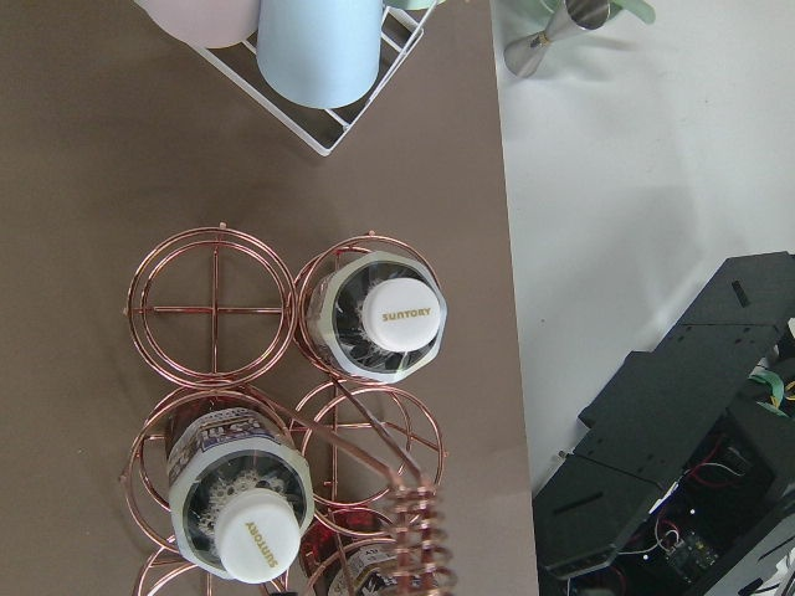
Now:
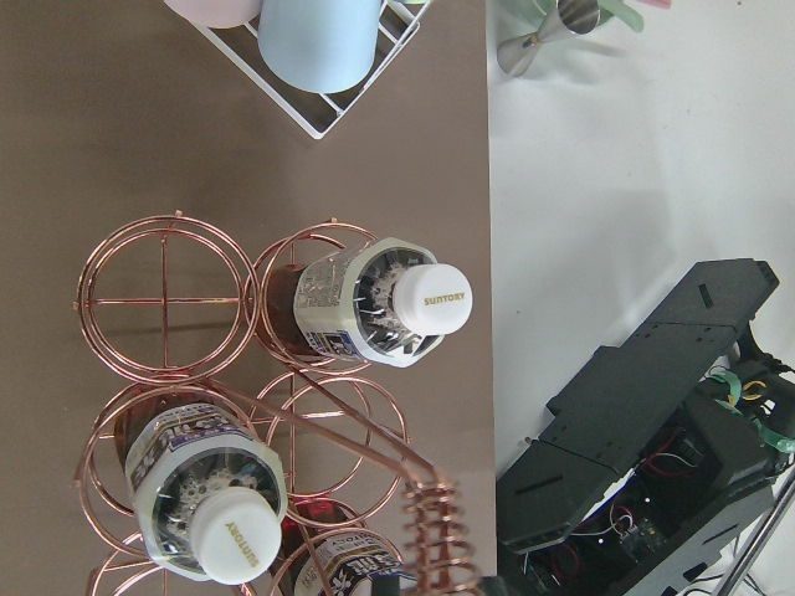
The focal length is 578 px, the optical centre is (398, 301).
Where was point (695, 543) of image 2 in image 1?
[750, 560]
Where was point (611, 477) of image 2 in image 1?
[656, 493]
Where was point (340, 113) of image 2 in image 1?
[347, 127]
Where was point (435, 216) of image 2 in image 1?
[451, 228]
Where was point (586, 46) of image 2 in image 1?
[596, 42]
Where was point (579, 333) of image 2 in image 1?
[608, 339]
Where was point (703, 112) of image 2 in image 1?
[722, 102]
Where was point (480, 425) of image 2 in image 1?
[511, 444]
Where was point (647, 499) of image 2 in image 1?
[693, 511]
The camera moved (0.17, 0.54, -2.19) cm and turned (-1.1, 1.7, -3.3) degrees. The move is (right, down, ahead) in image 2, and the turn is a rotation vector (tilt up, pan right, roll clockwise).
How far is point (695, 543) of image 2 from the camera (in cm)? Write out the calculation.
In image 1: (750, 560)
Lens distortion: small
With the camera's turn undone = (750, 560) rotated by (1.1, -1.7, 3.3) degrees = (709, 561)
Shift in y = 561 − 543 = 18 px
Pixels from centre = 561 − 301 = 260 px
Depth = (focal length × move down − pixels from centre × move ahead) ÷ shift = (578 × 0.54 − 260 × (-2.19)) ÷ 18 = (312.12 − (-569.4)) ÷ 18 = 881.52 ÷ 18 = 49.0 cm
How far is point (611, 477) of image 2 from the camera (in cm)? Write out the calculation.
In image 1: (656, 493)
Lens distortion: small
With the camera's turn undone = (656, 493) rotated by (1.1, -1.7, 3.3) degrees = (623, 492)
Shift in y = 492 − 477 = 15 px
Pixels from centre = 492 − 301 = 191 px
Depth = (focal length × move down − pixels from centre × move ahead) ÷ shift = (578 × 0.54 − 191 × (-2.19)) ÷ 15 = (312.12 − (-418.29)) ÷ 15 = 730.41 ÷ 15 = 48.7 cm
